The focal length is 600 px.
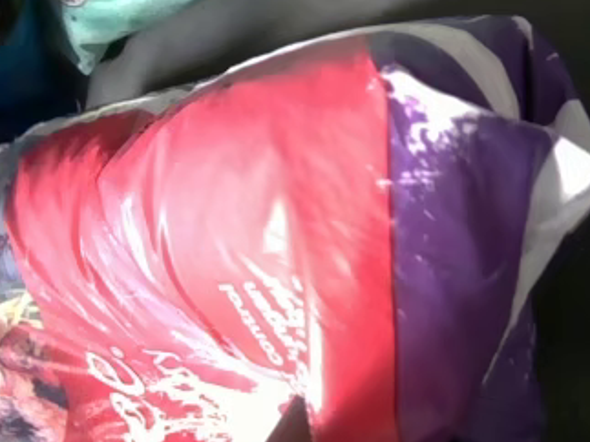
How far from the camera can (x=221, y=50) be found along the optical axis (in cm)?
14.4

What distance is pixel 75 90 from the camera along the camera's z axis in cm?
16.3

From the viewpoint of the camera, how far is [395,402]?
0.073 m

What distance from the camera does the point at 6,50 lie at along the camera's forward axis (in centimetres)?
13.0

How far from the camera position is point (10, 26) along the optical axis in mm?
126

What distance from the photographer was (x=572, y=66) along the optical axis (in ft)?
0.359

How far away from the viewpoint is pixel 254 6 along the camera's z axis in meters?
0.135

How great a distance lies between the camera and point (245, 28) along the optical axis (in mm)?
139

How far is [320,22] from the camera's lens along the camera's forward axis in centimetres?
12.9
